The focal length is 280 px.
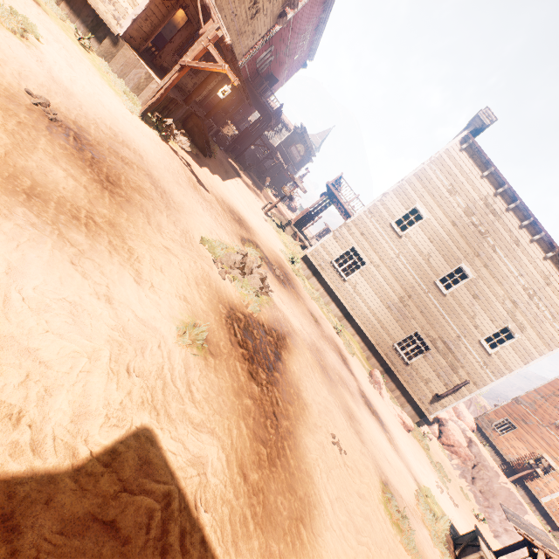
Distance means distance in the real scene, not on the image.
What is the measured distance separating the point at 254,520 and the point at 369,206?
601 inches

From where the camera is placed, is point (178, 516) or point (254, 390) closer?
point (178, 516)

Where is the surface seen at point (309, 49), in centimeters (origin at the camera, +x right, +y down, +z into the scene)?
(302, -2308, 2803)

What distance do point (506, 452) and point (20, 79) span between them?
114ft

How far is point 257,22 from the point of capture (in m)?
15.1

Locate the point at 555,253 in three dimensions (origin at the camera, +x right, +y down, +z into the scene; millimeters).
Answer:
(13994, -1304, 14148)

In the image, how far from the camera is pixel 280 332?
713 centimetres

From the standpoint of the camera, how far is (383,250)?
15750mm

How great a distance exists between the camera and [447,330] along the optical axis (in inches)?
611

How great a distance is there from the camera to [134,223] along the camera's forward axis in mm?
4684

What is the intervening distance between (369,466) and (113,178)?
26.6ft

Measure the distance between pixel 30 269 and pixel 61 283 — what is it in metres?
0.27

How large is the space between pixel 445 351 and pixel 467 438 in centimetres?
1045

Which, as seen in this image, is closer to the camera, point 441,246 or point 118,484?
point 118,484

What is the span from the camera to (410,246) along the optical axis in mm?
15469

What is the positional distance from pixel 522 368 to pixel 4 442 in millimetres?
20152

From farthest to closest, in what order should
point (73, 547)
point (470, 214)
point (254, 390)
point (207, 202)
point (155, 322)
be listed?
1. point (470, 214)
2. point (207, 202)
3. point (254, 390)
4. point (155, 322)
5. point (73, 547)

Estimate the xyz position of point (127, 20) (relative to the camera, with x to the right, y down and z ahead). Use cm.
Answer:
(-485, -824, 890)

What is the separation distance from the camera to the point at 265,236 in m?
14.1

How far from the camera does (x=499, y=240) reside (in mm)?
14602

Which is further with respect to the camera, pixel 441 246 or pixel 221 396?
pixel 441 246

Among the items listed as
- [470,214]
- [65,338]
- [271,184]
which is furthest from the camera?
[271,184]

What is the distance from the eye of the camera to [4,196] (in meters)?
2.88
